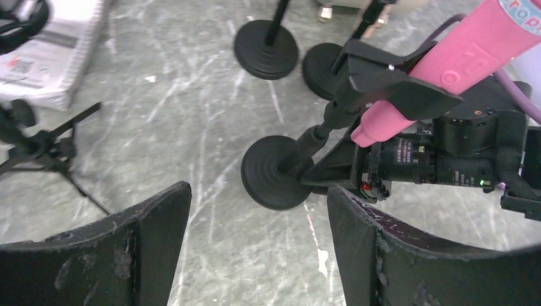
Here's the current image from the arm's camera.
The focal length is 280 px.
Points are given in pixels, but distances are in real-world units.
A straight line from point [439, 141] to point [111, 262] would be 27.2cm long.
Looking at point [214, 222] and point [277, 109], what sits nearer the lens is point [214, 222].
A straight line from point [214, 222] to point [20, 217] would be 21.9cm long.
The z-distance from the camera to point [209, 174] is 38.0cm.
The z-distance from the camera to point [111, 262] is 7.6cm.
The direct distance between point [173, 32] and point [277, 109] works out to 20.6cm.
